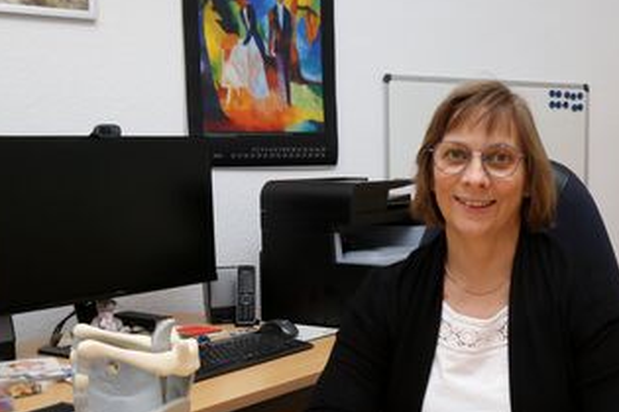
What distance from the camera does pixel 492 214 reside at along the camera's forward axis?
1661 millimetres

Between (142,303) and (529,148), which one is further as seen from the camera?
(142,303)

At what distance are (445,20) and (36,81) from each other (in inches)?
60.0

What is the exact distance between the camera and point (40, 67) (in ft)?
8.50

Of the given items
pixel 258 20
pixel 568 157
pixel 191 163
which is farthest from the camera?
pixel 568 157

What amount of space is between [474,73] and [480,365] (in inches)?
83.4

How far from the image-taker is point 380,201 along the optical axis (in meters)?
2.68

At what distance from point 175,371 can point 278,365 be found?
4.07 ft

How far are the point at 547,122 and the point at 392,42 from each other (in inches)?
33.8

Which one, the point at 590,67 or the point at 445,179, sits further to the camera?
the point at 590,67

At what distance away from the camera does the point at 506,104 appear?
1653 millimetres

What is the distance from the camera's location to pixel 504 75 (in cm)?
370

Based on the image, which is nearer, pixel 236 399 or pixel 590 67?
pixel 236 399

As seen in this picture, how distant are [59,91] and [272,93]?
68cm

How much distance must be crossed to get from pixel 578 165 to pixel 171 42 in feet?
6.14

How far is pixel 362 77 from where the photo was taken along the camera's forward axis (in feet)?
10.7

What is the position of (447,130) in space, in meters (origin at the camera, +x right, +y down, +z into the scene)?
(0.24, -0.13, 1.70)

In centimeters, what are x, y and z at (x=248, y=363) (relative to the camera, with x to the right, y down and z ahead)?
(-14, 36, 223)

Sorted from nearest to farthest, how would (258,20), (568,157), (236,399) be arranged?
(236,399) < (258,20) < (568,157)

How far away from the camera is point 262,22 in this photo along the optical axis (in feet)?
9.91

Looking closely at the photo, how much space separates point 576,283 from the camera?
1619 millimetres

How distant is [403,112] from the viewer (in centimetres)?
337

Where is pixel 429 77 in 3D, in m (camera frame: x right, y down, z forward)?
(0.43, -0.46, 3.43)
